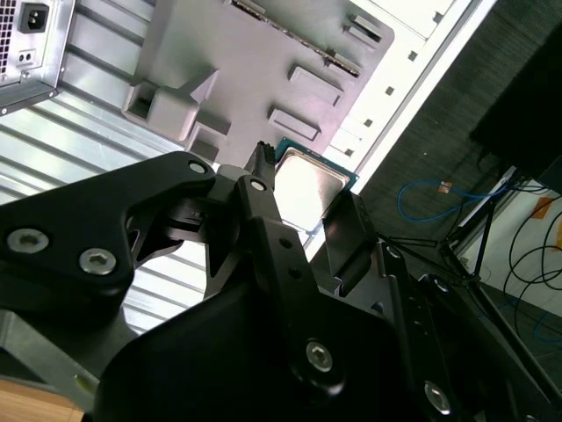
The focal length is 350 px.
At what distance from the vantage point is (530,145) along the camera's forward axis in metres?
1.03

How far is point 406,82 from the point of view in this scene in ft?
1.22

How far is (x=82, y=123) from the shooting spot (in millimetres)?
387

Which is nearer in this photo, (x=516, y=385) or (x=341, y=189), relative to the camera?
(x=516, y=385)

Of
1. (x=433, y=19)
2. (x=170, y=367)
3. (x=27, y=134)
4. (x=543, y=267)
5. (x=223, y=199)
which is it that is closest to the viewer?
(x=170, y=367)

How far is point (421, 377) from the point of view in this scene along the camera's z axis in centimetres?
7.4

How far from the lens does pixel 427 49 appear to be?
355 millimetres

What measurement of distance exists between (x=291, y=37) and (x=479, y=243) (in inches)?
50.56

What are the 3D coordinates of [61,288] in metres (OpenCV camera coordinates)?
(-0.039, 0.014, 0.061)

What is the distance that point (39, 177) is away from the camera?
16.45 inches

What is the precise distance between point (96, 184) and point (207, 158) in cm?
29.2

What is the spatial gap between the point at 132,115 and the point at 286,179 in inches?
9.80

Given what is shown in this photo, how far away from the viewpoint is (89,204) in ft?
0.25

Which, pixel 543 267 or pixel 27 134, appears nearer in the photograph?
pixel 27 134

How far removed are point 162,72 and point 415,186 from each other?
1.23 m

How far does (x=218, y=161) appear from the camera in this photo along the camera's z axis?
40.4 cm

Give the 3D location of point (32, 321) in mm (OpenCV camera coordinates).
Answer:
(-46, 21, 63)

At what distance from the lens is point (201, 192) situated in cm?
10.8

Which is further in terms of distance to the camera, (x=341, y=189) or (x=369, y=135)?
(x=369, y=135)

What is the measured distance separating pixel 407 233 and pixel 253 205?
59.18 inches

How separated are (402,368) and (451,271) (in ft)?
4.41

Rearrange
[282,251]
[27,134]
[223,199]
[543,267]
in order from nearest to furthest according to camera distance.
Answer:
[282,251] < [223,199] < [27,134] < [543,267]

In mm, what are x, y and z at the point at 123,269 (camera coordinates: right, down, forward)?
(-30, 12, 67)
